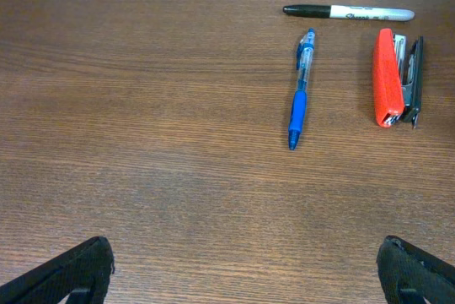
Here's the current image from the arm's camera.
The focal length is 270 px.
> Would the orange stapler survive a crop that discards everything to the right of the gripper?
no
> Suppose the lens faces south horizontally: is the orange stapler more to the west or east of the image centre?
west
